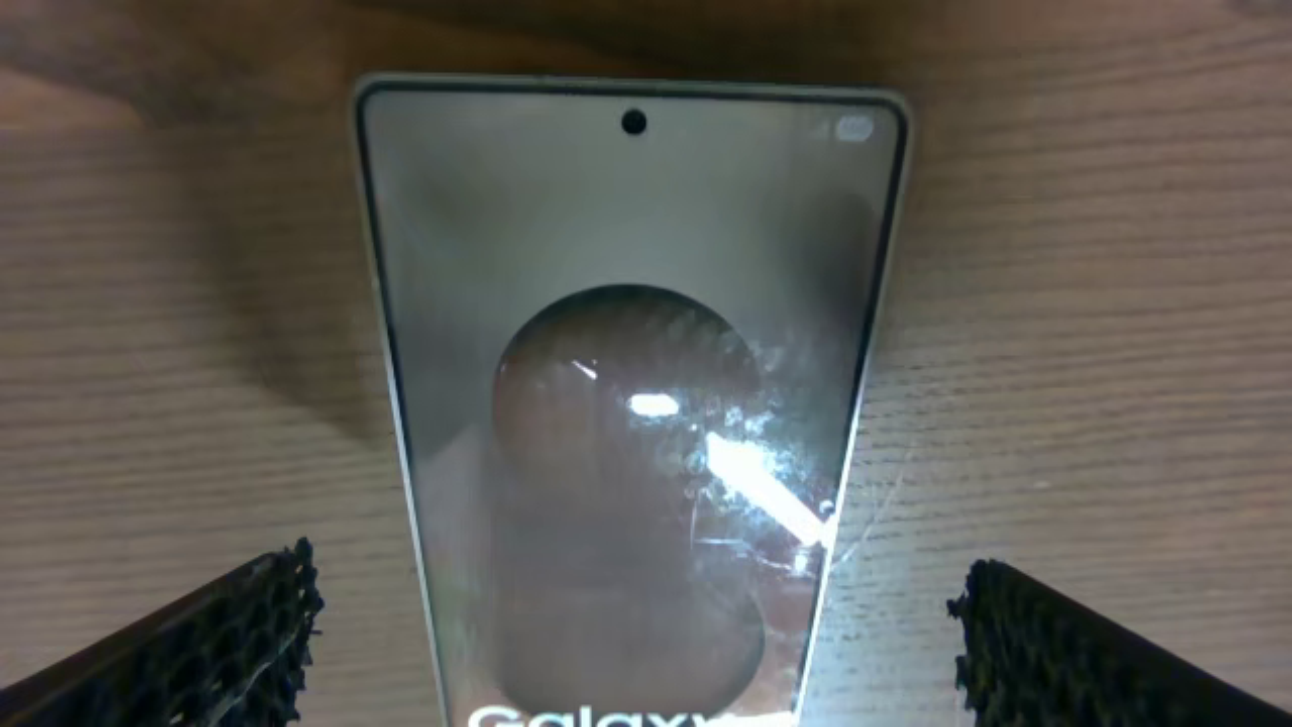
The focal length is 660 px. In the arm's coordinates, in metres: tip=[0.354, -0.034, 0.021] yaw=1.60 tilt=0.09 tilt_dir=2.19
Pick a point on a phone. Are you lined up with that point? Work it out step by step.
Phone: at (630, 229)
Where the gripper would land: (637, 508)
Error right in the picture ≈ -0.001 m
Error up in the picture ≈ 0.049 m
Picture right, in the arm's axes = (cos(yaw), sin(yaw)) = (cos(1.60), sin(1.60)) = (-0.029, 1.000)
Picture up, in the arm's axes = (-sin(yaw), cos(yaw)) = (-1.000, -0.029)
Move = error right × picture right + error up × picture up = -0.001 × (-0.029, 1.000) + 0.049 × (-1.000, -0.029) = (-0.049, -0.002) m
Goal = tip + move = (0.354, -0.034) + (-0.049, -0.002) = (0.305, -0.036) m
Length of the move = √((-0.049)² + (-0.002)²) = 0.049 m
Lined up (within 0.02 m)? 0.049 ≥ 0.02, so no
